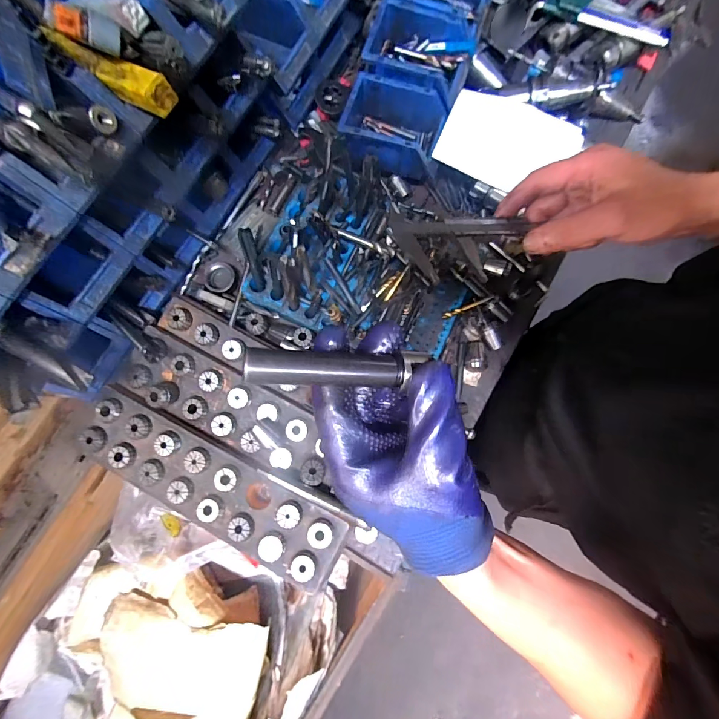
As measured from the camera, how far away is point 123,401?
468 millimetres

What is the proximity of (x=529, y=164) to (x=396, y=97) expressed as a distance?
256 millimetres

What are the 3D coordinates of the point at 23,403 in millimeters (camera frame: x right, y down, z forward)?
(-341, 45, 363)

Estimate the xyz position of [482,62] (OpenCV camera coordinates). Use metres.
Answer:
(0.198, -0.477, 0.573)

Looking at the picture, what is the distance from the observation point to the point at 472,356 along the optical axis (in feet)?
1.701

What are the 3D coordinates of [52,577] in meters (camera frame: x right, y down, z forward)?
(-0.594, 0.421, 0.691)

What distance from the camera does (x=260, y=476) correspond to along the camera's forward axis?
44.7 centimetres

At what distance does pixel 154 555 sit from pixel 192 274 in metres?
0.555

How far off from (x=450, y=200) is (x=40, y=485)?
825mm

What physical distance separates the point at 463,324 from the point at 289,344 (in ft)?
0.868

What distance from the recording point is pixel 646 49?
1.927 ft

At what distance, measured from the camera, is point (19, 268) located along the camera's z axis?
13.43 inches

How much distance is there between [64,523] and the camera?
2.122 ft

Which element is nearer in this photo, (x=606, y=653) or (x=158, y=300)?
(x=606, y=653)

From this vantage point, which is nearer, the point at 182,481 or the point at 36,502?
the point at 182,481

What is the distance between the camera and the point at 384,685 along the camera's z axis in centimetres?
116.9

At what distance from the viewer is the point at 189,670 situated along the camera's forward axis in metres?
0.663

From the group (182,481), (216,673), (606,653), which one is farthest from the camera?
(216,673)

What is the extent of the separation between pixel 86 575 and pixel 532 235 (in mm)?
962

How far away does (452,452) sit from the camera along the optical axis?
200mm

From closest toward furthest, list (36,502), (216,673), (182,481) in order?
(182,481) < (36,502) < (216,673)

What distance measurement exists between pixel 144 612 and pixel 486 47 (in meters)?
1.158

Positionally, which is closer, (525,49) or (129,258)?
(129,258)
